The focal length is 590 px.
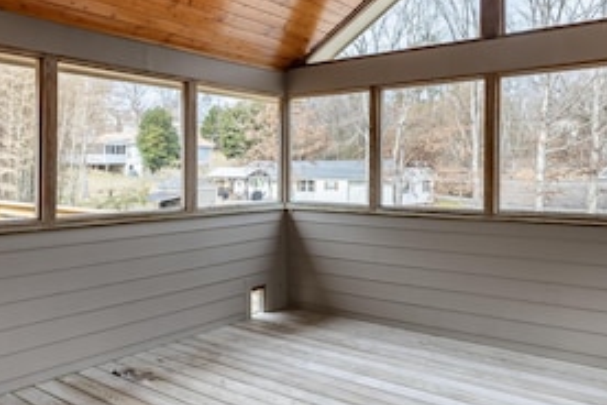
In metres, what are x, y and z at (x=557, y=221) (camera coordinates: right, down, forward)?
(1.87, 0.13, 4.20)

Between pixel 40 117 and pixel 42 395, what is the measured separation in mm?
1791

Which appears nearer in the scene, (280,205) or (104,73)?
(104,73)

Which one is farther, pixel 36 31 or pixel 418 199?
pixel 418 199

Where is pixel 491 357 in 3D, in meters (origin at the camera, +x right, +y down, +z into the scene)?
(1.40, 1.13, 4.31)

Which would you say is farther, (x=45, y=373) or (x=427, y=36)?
(x=427, y=36)

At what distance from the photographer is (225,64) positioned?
5256 mm

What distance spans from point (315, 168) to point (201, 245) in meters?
1.37

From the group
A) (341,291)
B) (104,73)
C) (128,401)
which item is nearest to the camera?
(128,401)

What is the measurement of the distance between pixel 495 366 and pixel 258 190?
2.73m

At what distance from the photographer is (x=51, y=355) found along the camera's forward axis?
4105 millimetres

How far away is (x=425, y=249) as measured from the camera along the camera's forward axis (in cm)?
490

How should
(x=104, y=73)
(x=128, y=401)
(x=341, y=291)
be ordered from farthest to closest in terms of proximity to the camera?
(x=341, y=291) → (x=104, y=73) → (x=128, y=401)

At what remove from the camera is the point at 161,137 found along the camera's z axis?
192 inches

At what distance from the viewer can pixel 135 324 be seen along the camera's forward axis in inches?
181

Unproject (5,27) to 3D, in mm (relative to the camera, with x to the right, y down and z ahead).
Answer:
(-1885, -1126, 3790)

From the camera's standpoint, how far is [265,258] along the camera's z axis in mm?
5689

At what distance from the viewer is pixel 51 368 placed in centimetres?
410

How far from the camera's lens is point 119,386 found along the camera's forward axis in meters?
3.95

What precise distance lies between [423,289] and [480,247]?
64 centimetres

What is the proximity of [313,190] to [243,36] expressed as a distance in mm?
1634

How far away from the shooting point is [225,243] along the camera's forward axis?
531 centimetres

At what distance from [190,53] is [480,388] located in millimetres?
3417
